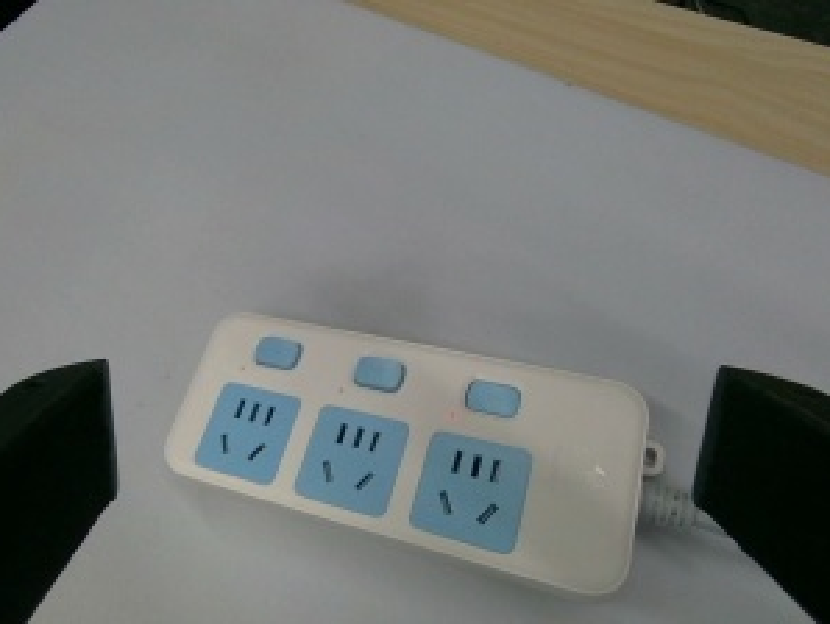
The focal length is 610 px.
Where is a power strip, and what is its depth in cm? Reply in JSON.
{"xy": [463, 452], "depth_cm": 20.4}
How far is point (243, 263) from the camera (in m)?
0.30
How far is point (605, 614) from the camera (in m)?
0.20
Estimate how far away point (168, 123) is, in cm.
36.6
